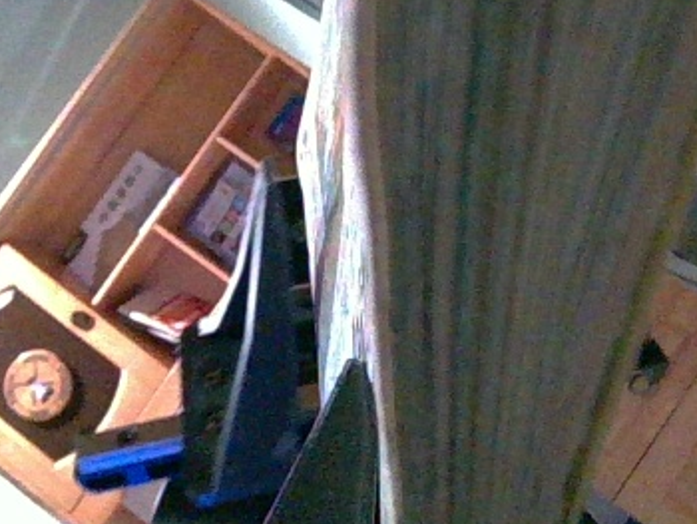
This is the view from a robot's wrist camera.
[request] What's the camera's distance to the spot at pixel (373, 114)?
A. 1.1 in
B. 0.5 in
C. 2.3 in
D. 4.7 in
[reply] C.
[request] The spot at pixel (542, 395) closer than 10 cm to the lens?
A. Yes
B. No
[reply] A.
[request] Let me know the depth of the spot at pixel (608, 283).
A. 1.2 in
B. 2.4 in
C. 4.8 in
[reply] B.
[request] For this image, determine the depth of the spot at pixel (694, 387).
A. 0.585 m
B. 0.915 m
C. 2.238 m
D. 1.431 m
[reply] D.
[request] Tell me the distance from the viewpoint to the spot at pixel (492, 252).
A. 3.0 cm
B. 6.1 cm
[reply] B.
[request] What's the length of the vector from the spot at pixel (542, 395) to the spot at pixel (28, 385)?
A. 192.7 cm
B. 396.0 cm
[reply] A.
